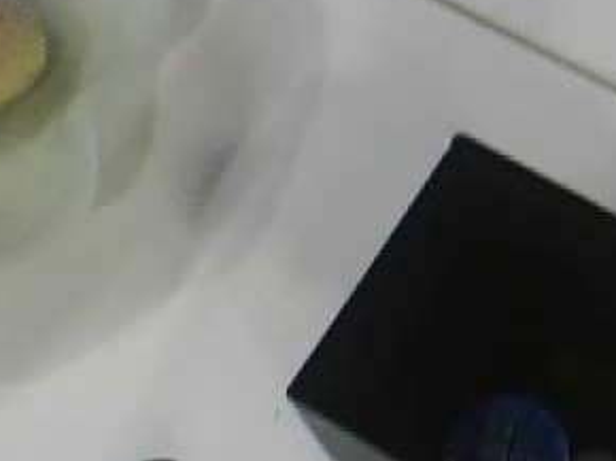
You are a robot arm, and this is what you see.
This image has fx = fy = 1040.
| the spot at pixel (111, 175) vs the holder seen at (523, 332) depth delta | 5.4 inches |
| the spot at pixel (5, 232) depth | 12.7 inches |
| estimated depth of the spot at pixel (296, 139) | 13.8 inches |
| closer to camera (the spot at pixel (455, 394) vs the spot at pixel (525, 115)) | the spot at pixel (455, 394) |
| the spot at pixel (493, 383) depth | 8.4 inches |
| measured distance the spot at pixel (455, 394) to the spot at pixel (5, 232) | 6.6 inches |
